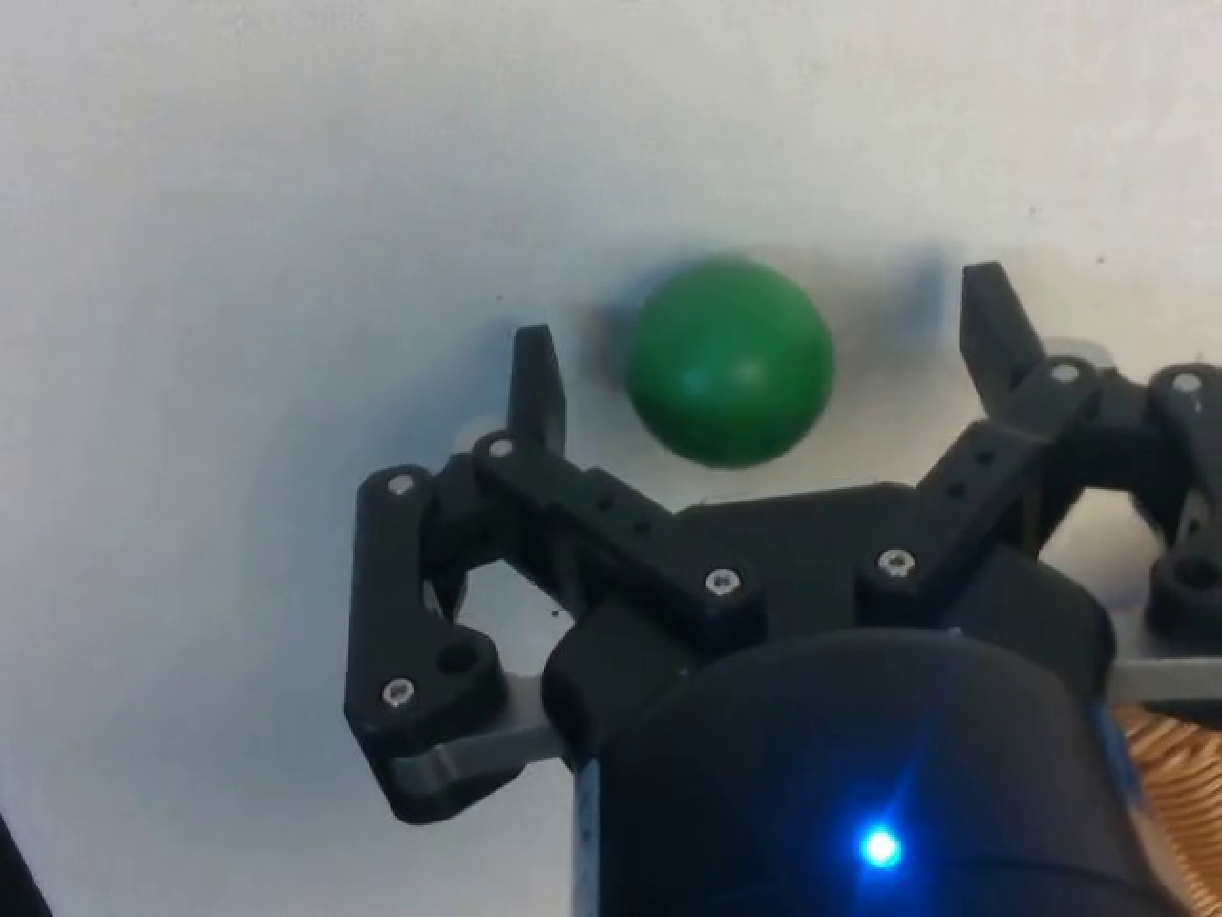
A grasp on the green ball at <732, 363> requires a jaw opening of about 4.1 cm.
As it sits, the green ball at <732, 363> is 4.4 cm tall.
